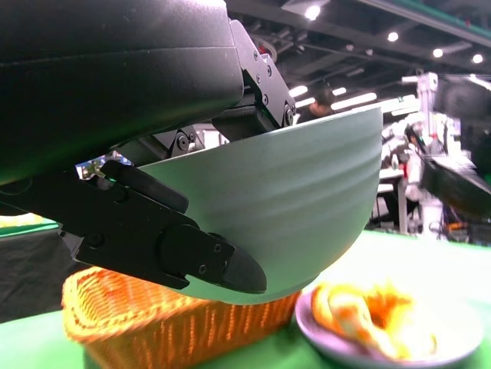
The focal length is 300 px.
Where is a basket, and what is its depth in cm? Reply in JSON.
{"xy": [154, 324], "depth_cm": 27.0}
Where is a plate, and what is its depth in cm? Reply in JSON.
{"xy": [453, 347], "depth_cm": 27.5}
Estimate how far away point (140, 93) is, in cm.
8.0
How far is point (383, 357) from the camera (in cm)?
27.2
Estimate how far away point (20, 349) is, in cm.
38.1
